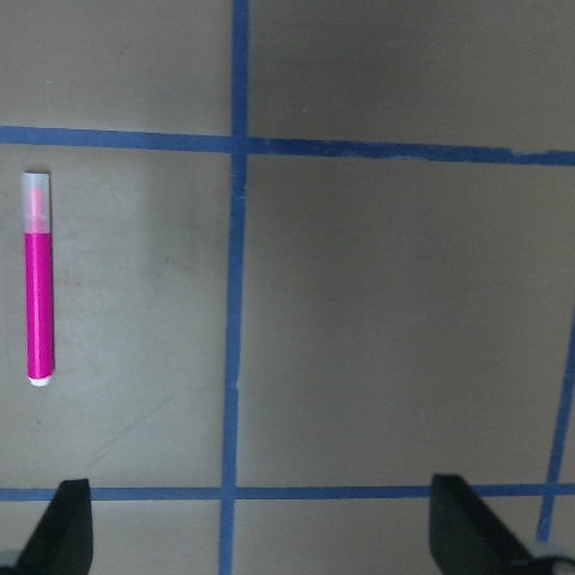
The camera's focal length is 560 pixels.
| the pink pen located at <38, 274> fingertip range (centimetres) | 23.1 |
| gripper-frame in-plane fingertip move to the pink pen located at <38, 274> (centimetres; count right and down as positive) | -12.3, -4.5 |
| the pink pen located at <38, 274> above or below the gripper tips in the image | above |
